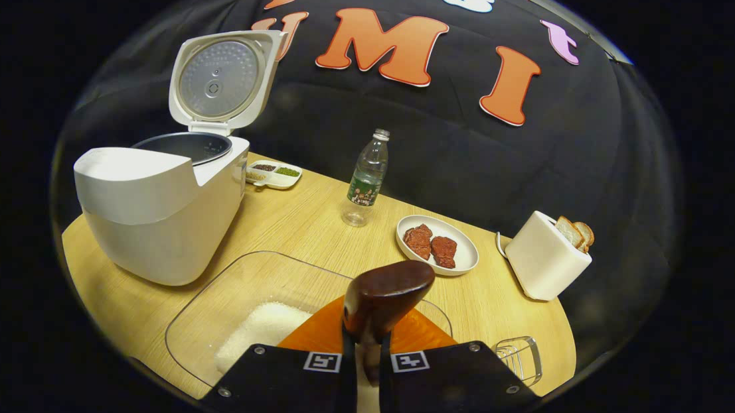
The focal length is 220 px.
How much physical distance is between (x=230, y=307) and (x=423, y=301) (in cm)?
28.2

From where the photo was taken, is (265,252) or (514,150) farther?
(514,150)

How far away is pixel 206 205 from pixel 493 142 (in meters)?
0.69

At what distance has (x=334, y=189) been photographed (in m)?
0.61

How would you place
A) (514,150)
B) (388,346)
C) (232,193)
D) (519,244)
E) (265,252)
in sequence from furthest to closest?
(514,150)
(519,244)
(265,252)
(232,193)
(388,346)

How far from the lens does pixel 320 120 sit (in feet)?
2.01

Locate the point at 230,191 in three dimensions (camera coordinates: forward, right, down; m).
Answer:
(0.265, -0.200, -0.023)

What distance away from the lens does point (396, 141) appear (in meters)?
0.60

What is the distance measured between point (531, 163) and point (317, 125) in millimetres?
711

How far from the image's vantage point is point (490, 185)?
597mm

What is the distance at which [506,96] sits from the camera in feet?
1.47

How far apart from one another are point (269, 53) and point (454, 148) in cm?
54.5

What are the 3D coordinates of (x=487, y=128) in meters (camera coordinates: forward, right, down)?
(0.516, 0.353, -0.259)

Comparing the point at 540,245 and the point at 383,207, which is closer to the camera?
the point at 540,245

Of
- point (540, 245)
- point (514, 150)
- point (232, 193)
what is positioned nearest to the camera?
point (232, 193)

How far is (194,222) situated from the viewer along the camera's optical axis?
16.7cm

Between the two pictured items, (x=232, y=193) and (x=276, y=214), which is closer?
(x=232, y=193)

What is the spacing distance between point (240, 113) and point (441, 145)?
0.53 meters

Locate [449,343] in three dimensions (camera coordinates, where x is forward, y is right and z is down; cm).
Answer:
(7.8, 4.1, 7.7)

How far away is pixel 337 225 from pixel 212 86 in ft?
1.38

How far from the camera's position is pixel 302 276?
29.4 cm

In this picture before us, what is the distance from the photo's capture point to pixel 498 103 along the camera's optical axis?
0.47m

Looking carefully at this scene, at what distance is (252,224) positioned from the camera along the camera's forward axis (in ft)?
1.21
